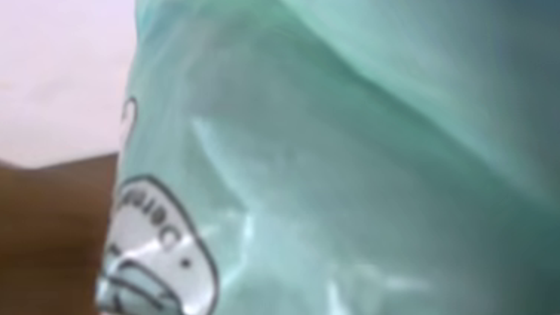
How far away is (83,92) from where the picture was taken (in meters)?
0.427

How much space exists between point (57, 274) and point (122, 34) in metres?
0.389

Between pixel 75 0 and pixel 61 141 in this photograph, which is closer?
pixel 75 0

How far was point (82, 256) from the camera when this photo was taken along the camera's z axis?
56.7 centimetres

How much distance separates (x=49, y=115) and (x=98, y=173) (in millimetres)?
126

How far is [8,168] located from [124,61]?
58.1cm

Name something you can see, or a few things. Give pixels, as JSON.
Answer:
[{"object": "green packet", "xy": [418, 152]}]

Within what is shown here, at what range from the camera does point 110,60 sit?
35.6 centimetres

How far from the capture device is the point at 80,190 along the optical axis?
2.063 feet

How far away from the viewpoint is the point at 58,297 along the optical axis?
568mm

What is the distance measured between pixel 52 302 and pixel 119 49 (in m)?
0.375

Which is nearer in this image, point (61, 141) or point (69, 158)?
point (61, 141)

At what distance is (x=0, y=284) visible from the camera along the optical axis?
68.0 centimetres

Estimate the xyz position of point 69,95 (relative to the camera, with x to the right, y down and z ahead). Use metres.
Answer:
(-0.192, -0.056, 0.442)

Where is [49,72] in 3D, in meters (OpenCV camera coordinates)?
(-0.187, -0.070, 0.395)

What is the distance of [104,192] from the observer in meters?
0.589

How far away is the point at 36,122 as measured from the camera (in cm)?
54.5
